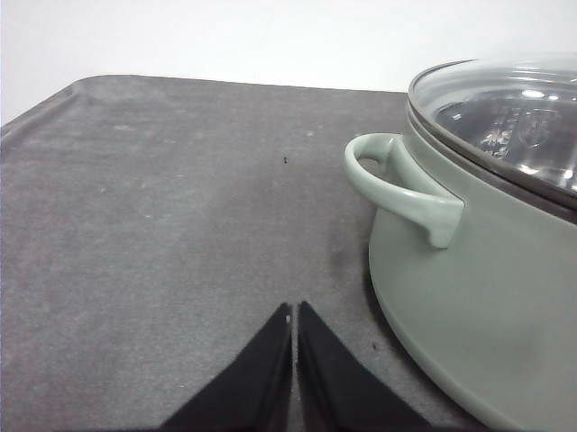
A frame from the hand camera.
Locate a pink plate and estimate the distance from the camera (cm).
Pink plate not found.

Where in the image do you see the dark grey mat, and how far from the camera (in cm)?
<162, 235>, 35 centimetres

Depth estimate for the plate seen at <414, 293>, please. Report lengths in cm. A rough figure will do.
Not in the image.

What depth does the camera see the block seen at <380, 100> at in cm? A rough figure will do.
Not visible.

